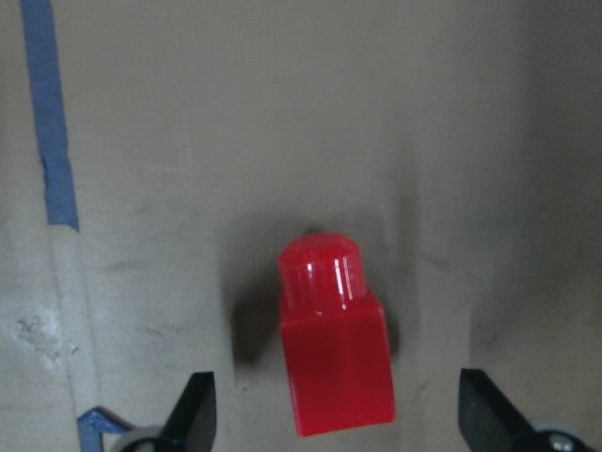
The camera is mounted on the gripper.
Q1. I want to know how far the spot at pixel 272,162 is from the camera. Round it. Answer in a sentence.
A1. Measured from the camera, the spot at pixel 272,162 is 0.15 m away.

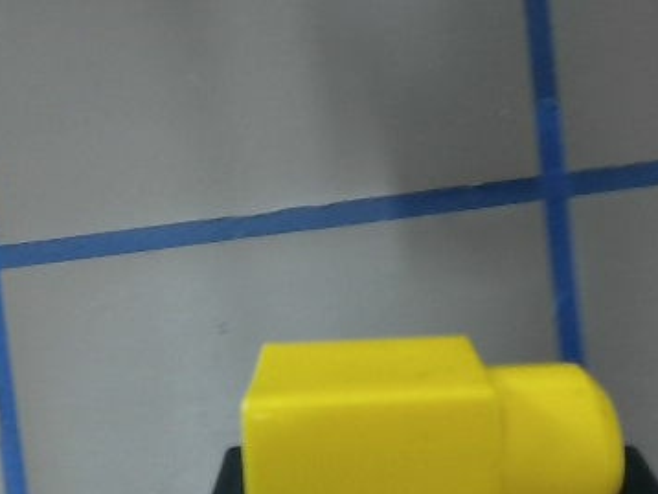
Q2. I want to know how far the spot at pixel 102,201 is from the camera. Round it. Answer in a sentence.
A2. Measured from the camera, the spot at pixel 102,201 is 0.36 m away.

